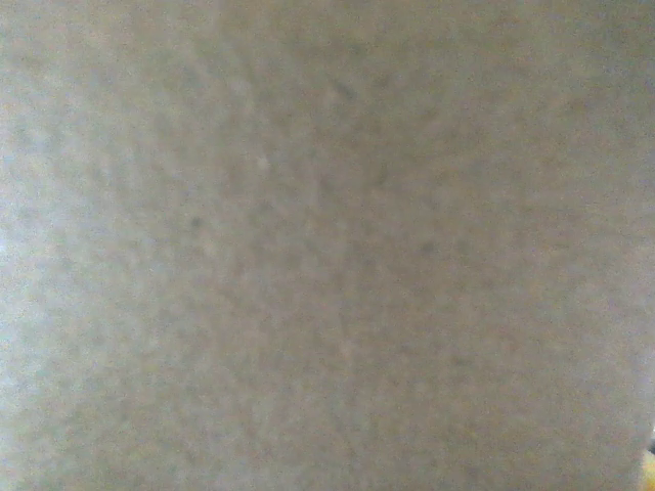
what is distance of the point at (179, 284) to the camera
About 3.0cm
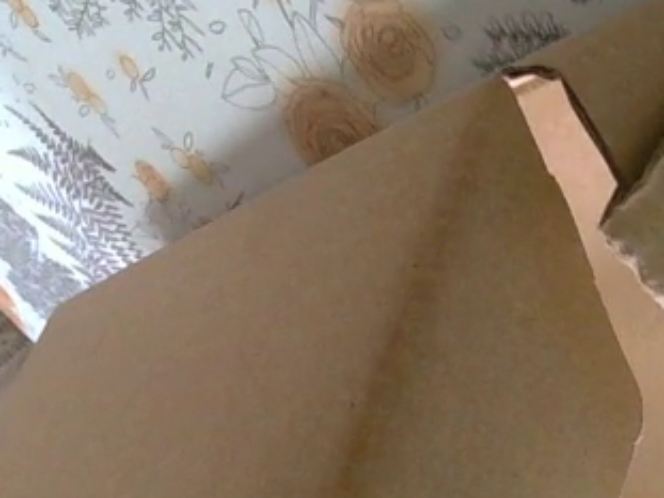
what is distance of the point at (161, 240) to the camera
About 36.4cm
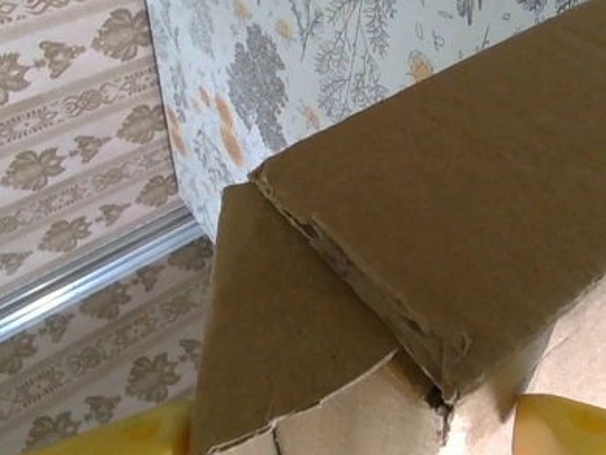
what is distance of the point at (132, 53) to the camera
About 66.7cm
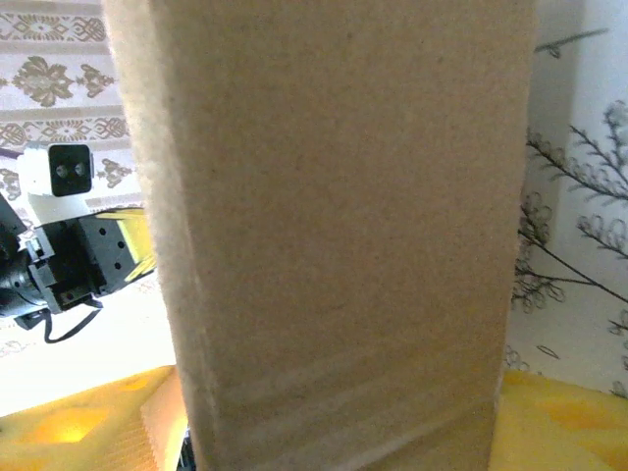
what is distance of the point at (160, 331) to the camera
About 72.6cm
